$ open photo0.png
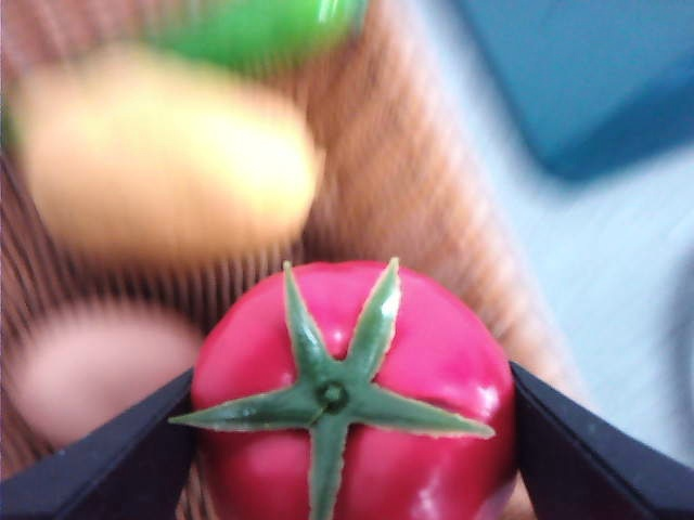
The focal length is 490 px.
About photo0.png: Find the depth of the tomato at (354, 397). Approx. 10.2 centimeters.
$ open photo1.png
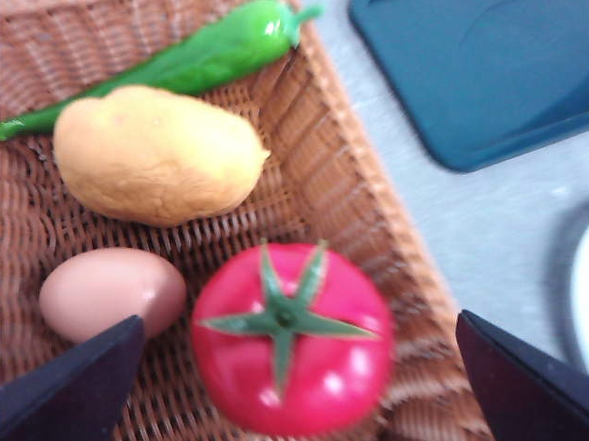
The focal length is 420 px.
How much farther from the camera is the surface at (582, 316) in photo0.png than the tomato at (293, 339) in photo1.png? 10.4 centimeters.
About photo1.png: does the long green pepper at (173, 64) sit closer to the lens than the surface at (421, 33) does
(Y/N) Y.
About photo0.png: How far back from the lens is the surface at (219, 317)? Approx. 20.7 centimeters.
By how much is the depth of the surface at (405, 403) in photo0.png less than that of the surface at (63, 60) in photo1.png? 14.0 centimeters.
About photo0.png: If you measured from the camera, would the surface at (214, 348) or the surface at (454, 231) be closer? The surface at (214, 348).
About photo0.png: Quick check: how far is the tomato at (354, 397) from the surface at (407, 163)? Approx. 11.7 centimeters.
